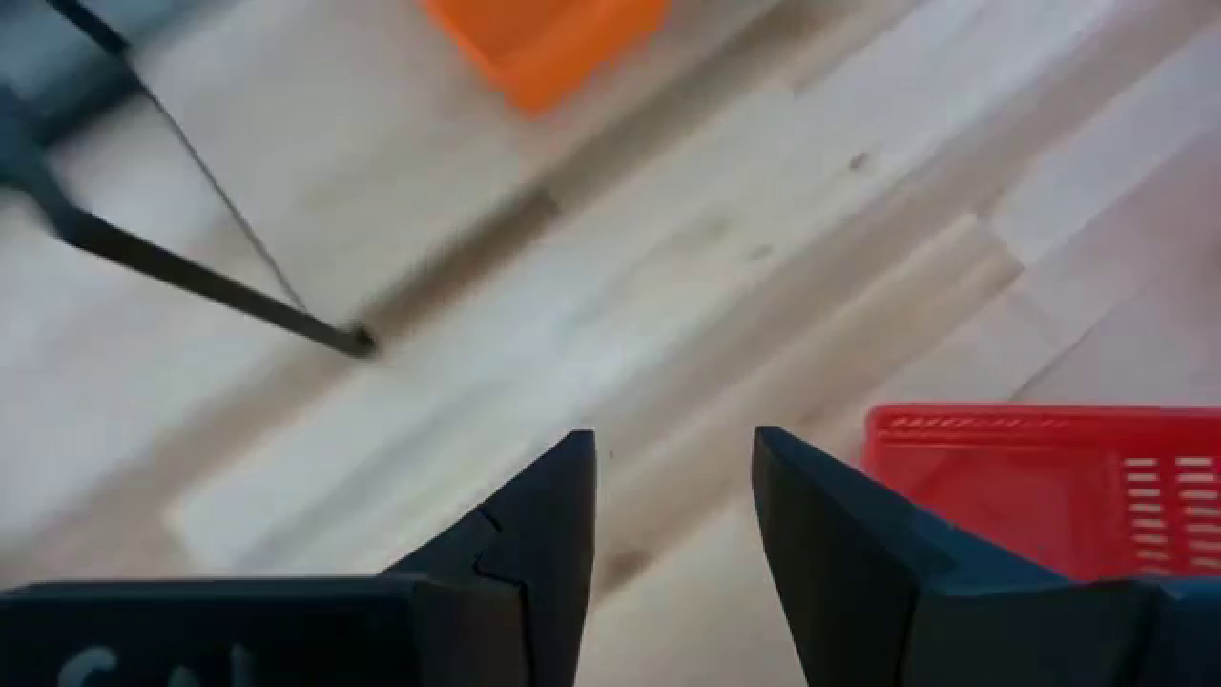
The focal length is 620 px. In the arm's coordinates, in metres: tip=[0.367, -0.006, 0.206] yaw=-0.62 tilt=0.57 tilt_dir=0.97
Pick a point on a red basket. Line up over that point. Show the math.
Red basket: pixel (1082, 485)
Spot straight below the gripper: (643, 480)
Offset right in the picture: about 0.217 m
Offset up in the picture: about -0.003 m
Picture right, in the arm's axes = (cos(yaw), sin(yaw)) = (cos(-0.62), sin(-0.62)) = (0.814, -0.581)
Picture up, in the arm's axes = (-sin(yaw), cos(yaw)) = (0.581, 0.814)
Move = offset right * picture right + offset up * picture up = 0.217 * (0.814, -0.581) + (-0.003) * (0.581, 0.814) = (0.175, -0.129) m
New position = tip + move = (0.367, -0.006) + (0.175, -0.129) = (0.542, -0.135) m
Distance to move = sqrt(0.175^2 + (-0.129)^2) = 0.217 m
Lined up to begin with (within 0.02 m)? 0.217 >= 0.02, so no
